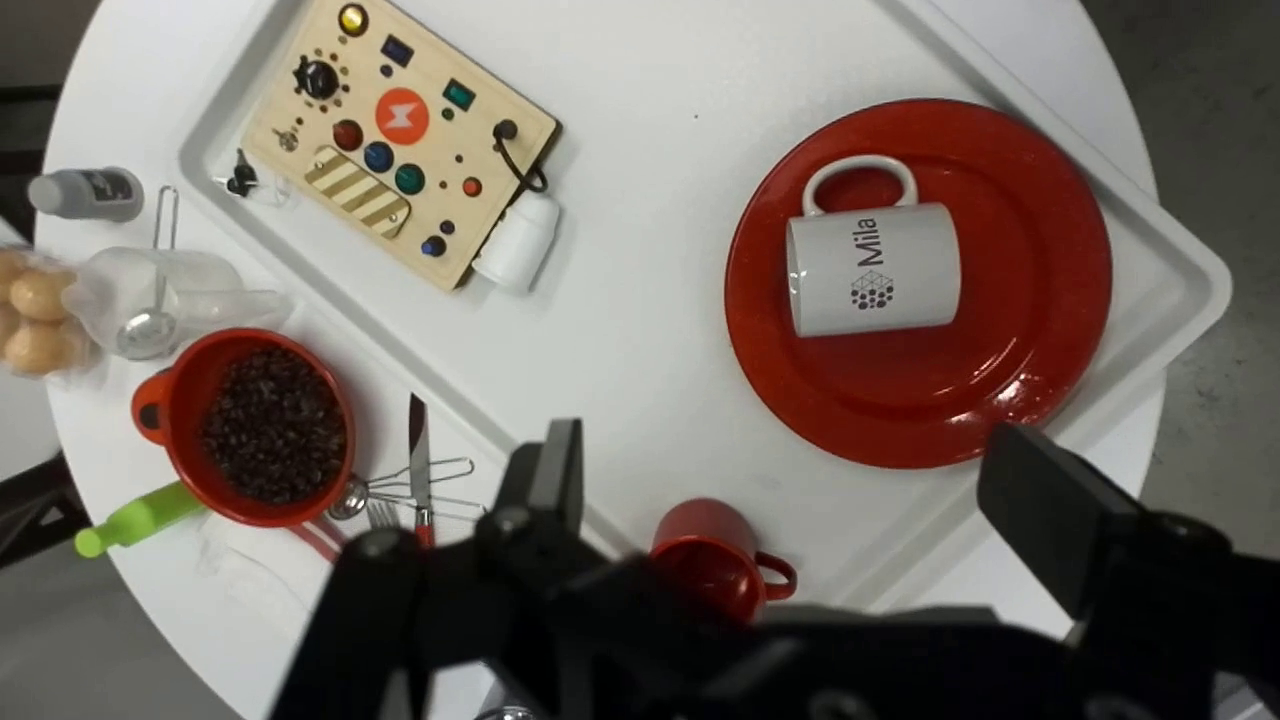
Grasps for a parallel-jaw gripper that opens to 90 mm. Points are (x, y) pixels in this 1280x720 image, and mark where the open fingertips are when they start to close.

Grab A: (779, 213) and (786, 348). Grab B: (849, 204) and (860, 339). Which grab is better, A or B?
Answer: B

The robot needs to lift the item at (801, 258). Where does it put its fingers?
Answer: [[866, 201], [867, 338]]

